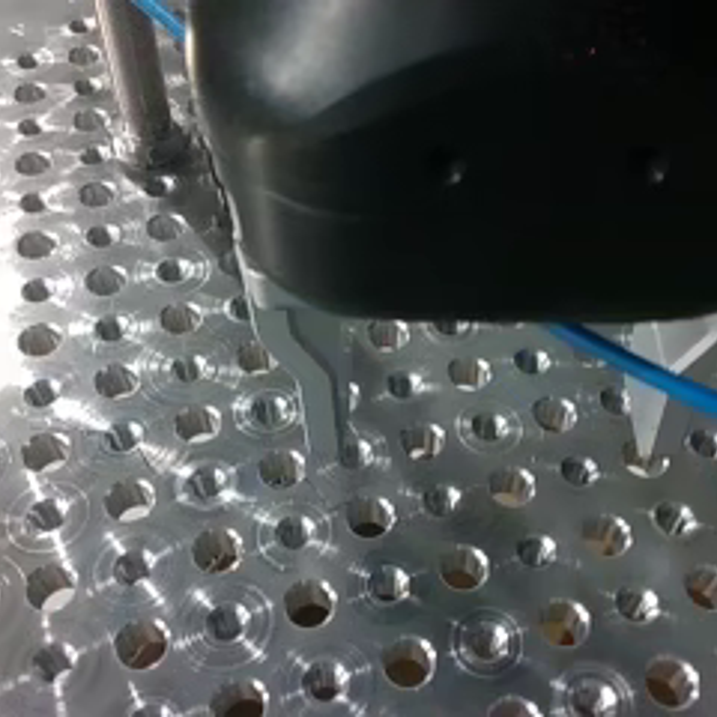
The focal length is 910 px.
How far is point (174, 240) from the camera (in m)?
0.211
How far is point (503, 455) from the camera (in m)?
0.181
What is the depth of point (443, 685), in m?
0.153
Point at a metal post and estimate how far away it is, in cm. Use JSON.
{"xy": [150, 132], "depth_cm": 21.8}
